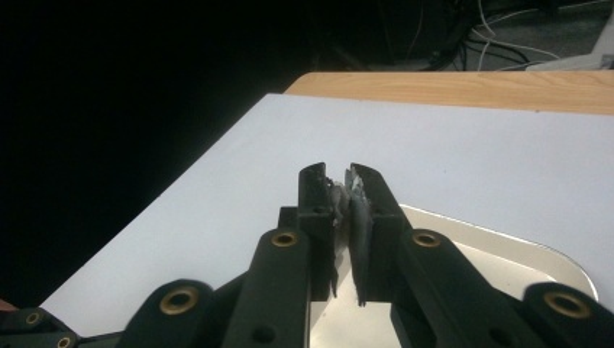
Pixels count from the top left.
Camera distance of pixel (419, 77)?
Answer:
Roughly 44.2 cm from the viewpoint.
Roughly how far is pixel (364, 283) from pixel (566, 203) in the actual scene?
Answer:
approx 22.1 cm
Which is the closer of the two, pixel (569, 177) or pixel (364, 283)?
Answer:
Pretty sure it's pixel (364, 283).
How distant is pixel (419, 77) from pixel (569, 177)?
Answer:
I get 25.2 cm.
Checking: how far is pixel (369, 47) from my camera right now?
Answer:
I'd say 144.0 cm.
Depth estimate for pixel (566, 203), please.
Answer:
22.3 cm from the camera.
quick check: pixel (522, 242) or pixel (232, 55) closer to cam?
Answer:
It's pixel (522, 242).
